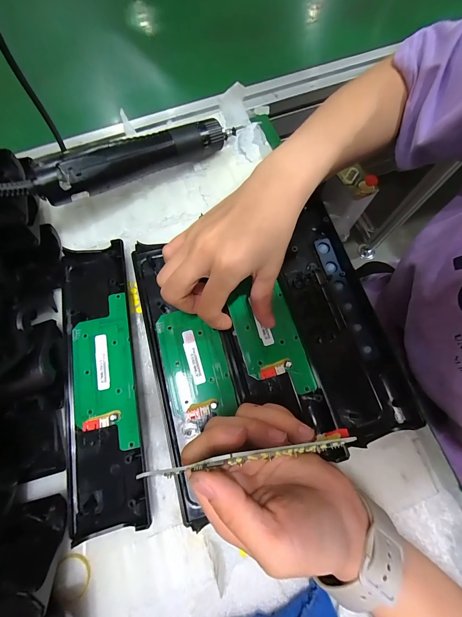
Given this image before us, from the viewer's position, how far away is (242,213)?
0.20 m

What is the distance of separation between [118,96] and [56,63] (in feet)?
0.88

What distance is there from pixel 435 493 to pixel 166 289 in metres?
0.28

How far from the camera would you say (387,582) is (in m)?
0.15

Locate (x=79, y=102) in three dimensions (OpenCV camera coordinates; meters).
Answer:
(-0.632, -0.855, 1.107)

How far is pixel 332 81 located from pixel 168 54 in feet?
3.69

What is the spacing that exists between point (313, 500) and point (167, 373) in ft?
0.48

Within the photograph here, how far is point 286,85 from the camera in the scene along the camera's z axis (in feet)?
1.18

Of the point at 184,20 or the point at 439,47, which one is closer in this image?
the point at 439,47

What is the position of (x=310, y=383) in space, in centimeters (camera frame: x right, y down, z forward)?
(7.0, 6.6, 23.5)

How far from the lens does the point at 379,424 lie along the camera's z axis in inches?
8.93

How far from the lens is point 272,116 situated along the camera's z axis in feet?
1.24

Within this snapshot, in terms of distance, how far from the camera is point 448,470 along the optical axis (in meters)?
0.23

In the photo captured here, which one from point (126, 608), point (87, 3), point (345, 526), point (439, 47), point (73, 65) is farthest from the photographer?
point (73, 65)

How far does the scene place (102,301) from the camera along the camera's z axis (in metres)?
0.27

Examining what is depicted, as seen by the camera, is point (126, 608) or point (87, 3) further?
point (87, 3)

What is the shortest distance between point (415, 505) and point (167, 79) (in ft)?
5.36

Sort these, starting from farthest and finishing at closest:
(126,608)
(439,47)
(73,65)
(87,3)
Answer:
1. (73,65)
2. (87,3)
3. (439,47)
4. (126,608)

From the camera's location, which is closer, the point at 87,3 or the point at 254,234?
the point at 254,234

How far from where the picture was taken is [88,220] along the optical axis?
29.6 centimetres

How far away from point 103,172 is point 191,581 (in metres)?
0.35

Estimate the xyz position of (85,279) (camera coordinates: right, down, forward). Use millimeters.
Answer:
(-151, -30, 276)

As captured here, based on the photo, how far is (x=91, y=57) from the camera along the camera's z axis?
0.95 meters
